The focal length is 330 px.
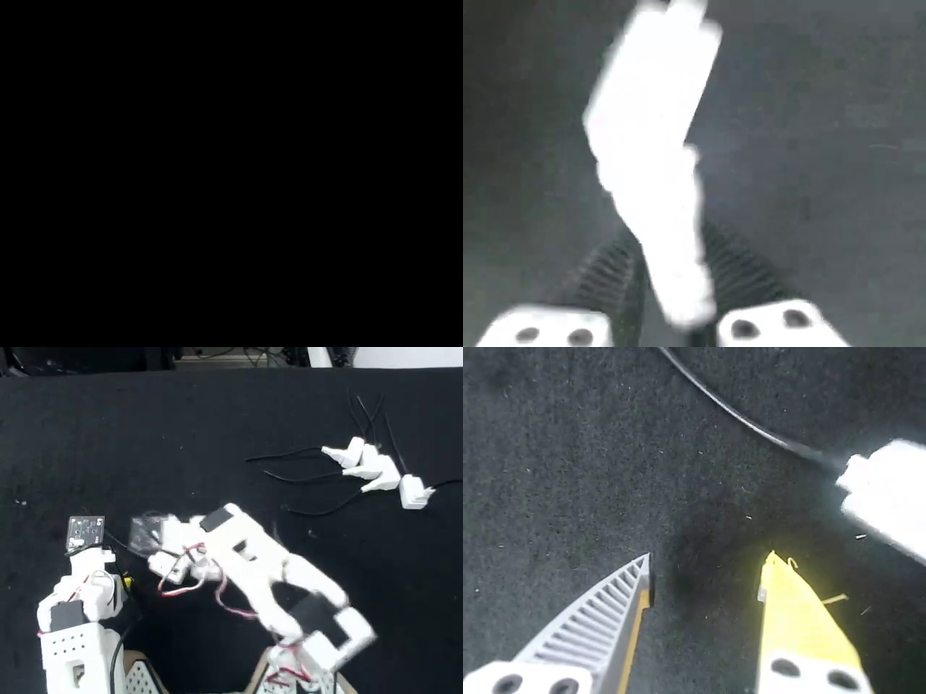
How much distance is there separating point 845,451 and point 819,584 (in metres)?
0.053

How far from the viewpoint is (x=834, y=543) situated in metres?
0.130

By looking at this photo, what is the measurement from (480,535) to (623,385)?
87mm

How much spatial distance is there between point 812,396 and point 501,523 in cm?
13.7

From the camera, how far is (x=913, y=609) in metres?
0.128

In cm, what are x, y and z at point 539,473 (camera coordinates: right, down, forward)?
(-6.1, -1.7, 13.7)

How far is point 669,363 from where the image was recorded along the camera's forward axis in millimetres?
133

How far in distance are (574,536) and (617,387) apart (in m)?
0.064

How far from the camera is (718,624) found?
134mm

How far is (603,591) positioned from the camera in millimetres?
102

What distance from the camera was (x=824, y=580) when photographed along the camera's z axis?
131 millimetres

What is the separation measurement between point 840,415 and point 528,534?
0.443ft

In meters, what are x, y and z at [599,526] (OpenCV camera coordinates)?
(-0.036, 0.005, 0.136)

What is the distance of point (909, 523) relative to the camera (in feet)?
0.372

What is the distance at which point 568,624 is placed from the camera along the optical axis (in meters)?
0.089

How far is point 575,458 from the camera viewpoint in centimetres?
13.6

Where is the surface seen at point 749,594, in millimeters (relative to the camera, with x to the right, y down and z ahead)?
(26, 32, 133)
